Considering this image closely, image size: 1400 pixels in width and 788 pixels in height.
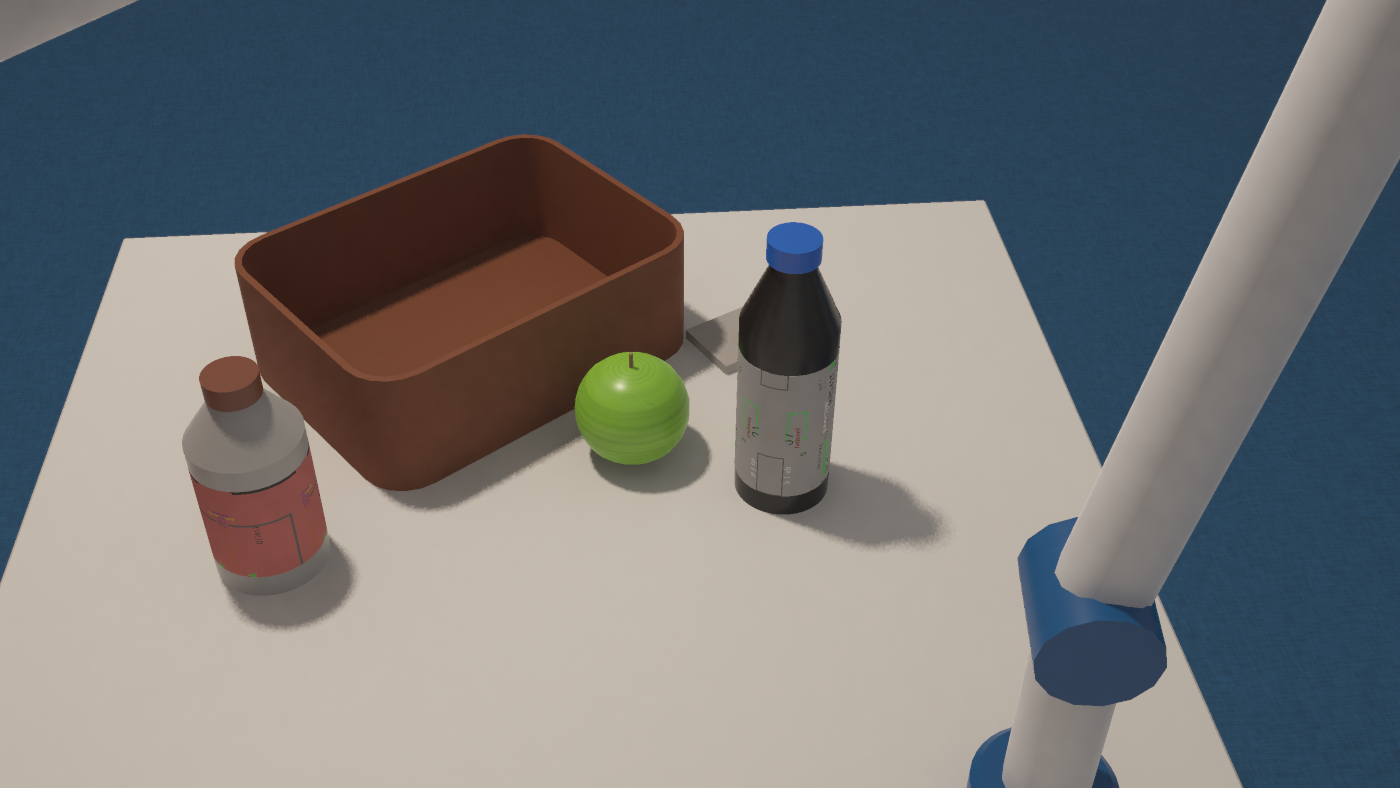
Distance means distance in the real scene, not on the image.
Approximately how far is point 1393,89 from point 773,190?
2.184 m

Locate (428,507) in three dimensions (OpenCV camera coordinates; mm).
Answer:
(-161, 67, 889)

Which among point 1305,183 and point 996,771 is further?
point 996,771

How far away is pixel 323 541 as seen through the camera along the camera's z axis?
845 mm

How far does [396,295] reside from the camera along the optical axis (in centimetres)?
104.6

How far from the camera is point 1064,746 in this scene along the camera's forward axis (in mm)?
654

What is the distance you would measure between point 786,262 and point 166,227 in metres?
1.972

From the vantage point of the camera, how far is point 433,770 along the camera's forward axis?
74.6 cm

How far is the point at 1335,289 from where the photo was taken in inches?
94.47

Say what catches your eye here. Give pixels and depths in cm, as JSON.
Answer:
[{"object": "bottle", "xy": [255, 482], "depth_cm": 78.2}]

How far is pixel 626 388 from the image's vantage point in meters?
0.879

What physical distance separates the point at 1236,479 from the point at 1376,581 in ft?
0.746

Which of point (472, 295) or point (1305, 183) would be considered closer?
point (1305, 183)

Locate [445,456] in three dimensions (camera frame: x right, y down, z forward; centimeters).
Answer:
(-15.2, 3.7, 89.9)

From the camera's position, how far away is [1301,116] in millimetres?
466

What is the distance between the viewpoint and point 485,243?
1086 millimetres

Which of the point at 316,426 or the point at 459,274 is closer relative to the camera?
the point at 316,426

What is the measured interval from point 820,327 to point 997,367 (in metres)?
0.229
